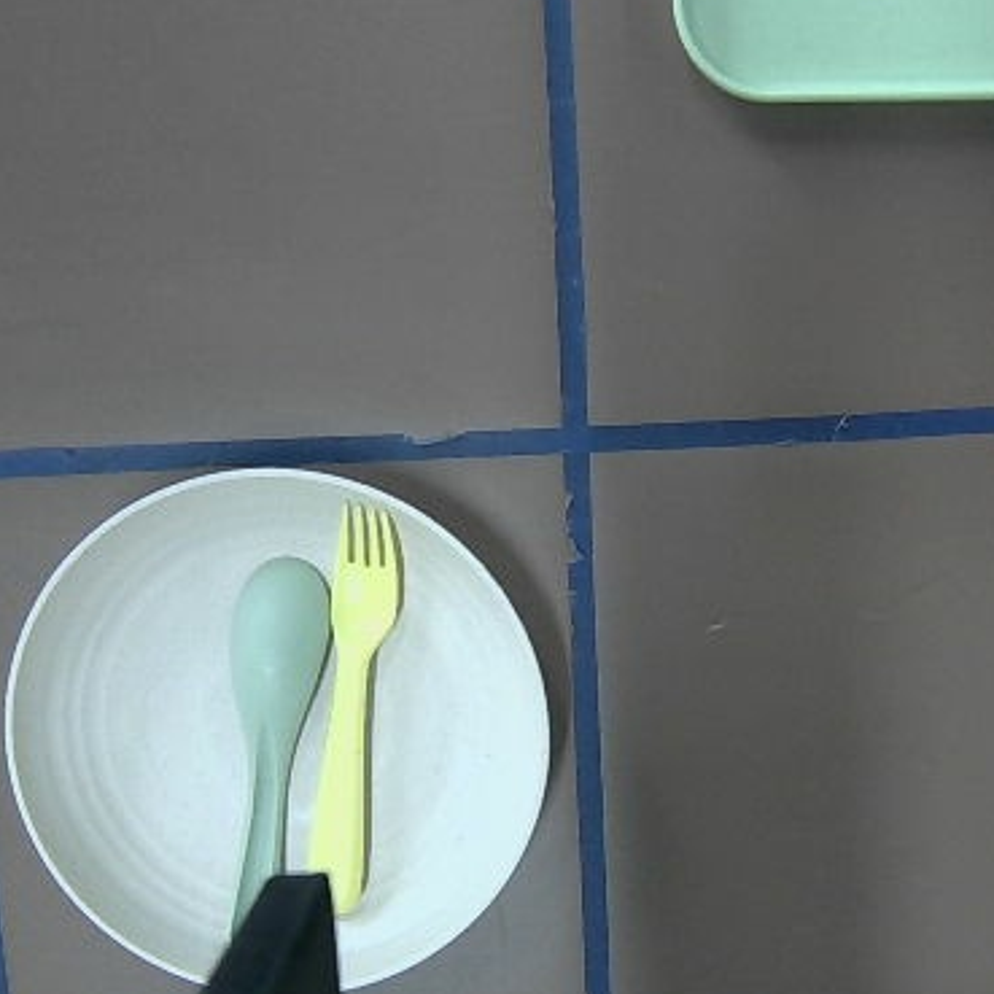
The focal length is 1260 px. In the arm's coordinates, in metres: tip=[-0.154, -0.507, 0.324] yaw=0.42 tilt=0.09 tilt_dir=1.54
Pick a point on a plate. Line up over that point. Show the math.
Plate: pixel (114, 763)
Going straight down, the gripper lands at: (636, 596)
Gap right in the picture ≈ -0.199 m
Gap up in the picture ≈ -0.060 m
Picture right, in the arm's axes = (cos(yaw), sin(yaw)) = (cos(0.42), sin(0.42)) = (0.913, 0.408)
Picture up, in the arm's axes = (-sin(yaw), cos(yaw)) = (-0.408, 0.913)
Move = gap right × picture right + gap up × picture up = -0.199 × (0.913, 0.408) + (-0.060) × (-0.408, 0.913) = (-0.157, -0.136) m
New position = tip + move = (-0.154, -0.507) + (-0.157, -0.136) = (-0.311, -0.643) m
Length of the move = √((-0.157)² + (-0.136)²) = 0.208 m
Lined up already (within 0.02 m)? 0.208 ≥ 0.02, so no
